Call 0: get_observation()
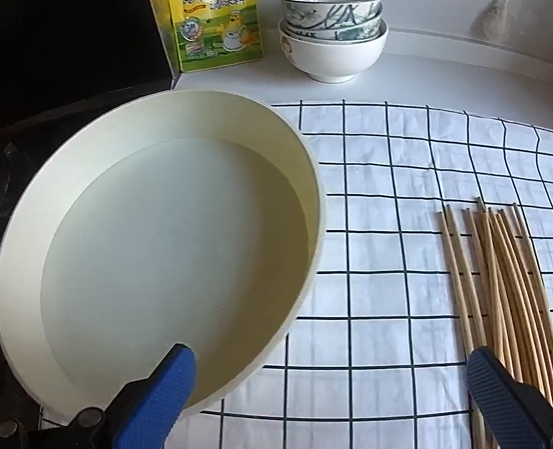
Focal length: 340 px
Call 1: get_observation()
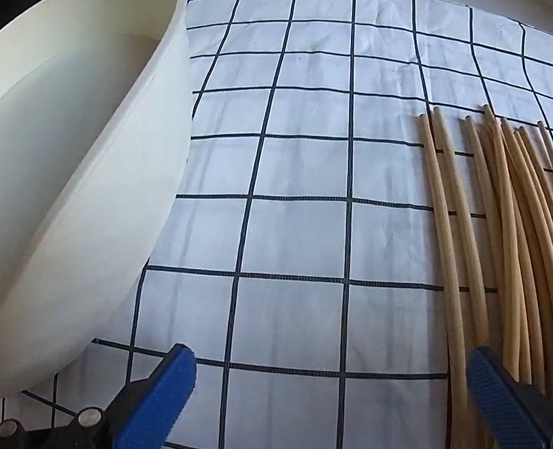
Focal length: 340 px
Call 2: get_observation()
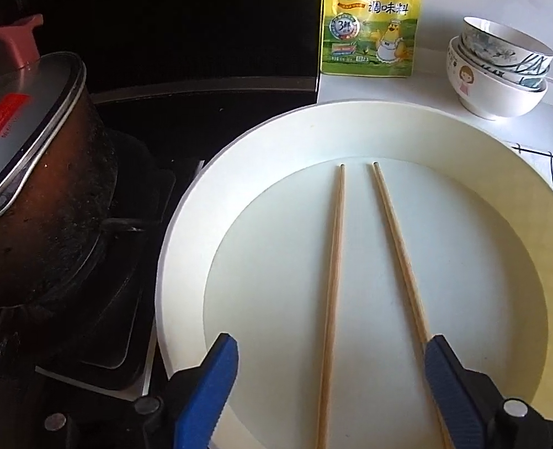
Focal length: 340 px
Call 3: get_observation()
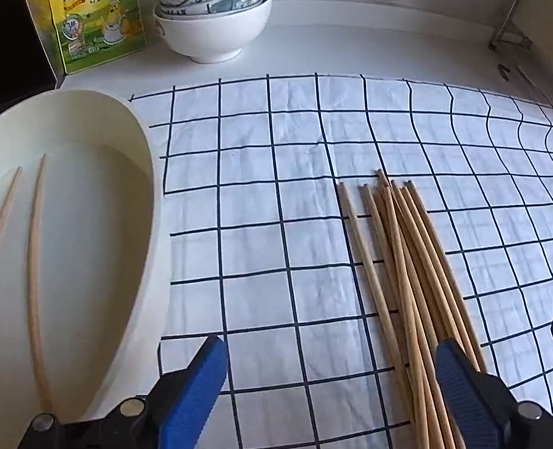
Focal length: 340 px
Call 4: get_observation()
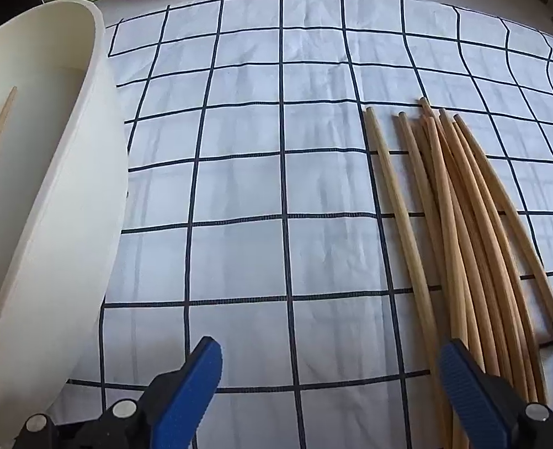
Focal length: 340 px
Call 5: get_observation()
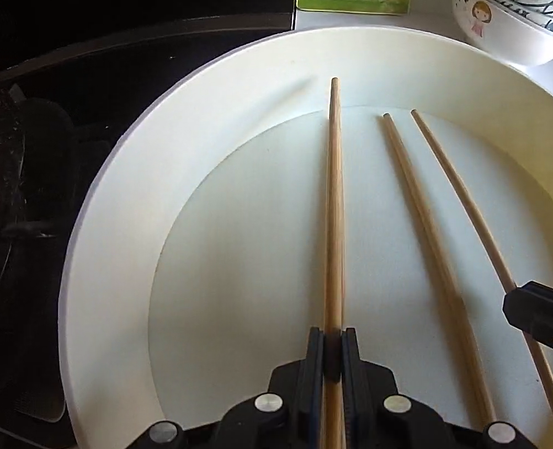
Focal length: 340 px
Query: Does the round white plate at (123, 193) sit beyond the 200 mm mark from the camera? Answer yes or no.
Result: No.
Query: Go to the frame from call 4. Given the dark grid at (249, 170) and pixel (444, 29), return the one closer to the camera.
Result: The dark grid at (249, 170).
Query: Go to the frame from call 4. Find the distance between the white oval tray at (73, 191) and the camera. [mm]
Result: 98 mm.
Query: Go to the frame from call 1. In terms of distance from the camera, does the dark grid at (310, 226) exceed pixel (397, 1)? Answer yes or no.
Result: No.
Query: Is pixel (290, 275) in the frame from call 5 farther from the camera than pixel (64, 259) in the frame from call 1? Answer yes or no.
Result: Yes.
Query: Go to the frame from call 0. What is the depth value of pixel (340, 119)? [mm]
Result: 347 mm.
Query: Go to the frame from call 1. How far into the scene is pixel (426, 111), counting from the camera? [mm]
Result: 178 mm.
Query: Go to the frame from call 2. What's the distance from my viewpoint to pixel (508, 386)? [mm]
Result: 168 mm.
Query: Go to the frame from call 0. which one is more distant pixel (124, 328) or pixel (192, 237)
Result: Pixel (192, 237).
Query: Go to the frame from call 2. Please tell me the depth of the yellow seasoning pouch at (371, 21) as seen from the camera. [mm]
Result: 360 mm.
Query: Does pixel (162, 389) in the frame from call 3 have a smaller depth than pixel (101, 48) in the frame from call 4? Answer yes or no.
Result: Yes.
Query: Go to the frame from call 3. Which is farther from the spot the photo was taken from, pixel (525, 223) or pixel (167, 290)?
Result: Pixel (525, 223).
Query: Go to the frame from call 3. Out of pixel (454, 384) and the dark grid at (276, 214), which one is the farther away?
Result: The dark grid at (276, 214).
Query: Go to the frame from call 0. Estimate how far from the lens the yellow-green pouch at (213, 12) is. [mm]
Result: 405 mm.
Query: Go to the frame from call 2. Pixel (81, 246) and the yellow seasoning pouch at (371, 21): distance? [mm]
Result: 396 mm.
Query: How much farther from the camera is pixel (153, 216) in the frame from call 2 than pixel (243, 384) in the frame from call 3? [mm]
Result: 45 mm.
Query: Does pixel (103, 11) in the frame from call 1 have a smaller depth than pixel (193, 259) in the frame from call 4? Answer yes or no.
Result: No.
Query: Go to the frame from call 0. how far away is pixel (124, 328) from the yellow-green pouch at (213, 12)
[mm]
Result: 412 mm.
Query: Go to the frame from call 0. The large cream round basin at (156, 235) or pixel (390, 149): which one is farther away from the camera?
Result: Pixel (390, 149).
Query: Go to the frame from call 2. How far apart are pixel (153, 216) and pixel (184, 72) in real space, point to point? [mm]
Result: 251 mm.
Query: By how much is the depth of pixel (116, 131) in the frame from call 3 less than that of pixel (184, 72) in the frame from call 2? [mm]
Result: 159 mm.
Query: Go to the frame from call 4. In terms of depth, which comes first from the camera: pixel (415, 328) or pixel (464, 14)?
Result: Pixel (415, 328).
